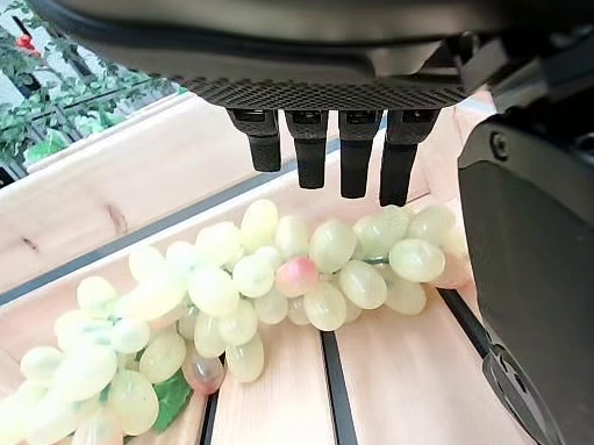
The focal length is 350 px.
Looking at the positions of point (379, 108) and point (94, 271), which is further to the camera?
point (94, 271)

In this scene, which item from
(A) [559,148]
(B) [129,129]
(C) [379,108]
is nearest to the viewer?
(A) [559,148]

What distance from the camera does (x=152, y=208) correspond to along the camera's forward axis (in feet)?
0.847

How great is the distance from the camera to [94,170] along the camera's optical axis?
0.246 metres

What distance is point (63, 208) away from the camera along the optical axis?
0.832ft

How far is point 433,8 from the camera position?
0.137 feet

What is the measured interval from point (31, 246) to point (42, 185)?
0.047 meters

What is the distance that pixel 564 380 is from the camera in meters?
0.054

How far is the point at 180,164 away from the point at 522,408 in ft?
0.758

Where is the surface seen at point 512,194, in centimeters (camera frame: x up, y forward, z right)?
(0.4, 5.3, 3.4)

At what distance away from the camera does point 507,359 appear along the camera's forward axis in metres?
0.073

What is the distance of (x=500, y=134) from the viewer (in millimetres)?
51

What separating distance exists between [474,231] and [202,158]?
8.20 inches

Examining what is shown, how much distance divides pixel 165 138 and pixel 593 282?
9.54 inches

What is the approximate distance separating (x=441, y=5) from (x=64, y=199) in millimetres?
273

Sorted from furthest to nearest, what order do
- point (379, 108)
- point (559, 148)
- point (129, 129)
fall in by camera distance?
point (129, 129) → point (379, 108) → point (559, 148)

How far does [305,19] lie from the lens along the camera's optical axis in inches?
1.79

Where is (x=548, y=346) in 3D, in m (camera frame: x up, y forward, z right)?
(-0.021, 0.055, 0.042)

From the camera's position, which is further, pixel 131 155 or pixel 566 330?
pixel 131 155

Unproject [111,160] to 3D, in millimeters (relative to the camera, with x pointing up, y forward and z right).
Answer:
(41, 245, -122)

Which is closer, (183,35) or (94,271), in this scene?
(183,35)

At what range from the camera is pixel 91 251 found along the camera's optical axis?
26.6cm
